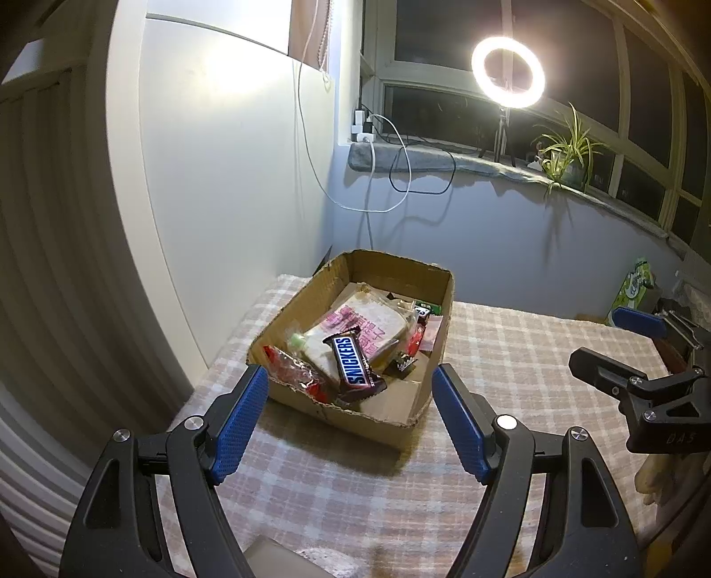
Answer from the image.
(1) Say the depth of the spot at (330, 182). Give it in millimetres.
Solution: roughly 726 mm
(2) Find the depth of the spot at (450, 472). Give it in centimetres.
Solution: roughly 20.3 cm
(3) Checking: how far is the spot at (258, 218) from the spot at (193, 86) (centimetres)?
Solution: roughly 23.2 cm
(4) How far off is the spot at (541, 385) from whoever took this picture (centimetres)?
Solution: roughly 28.1 cm
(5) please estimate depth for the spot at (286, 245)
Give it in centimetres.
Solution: roughly 51.9 cm
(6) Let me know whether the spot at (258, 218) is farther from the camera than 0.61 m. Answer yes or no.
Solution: no
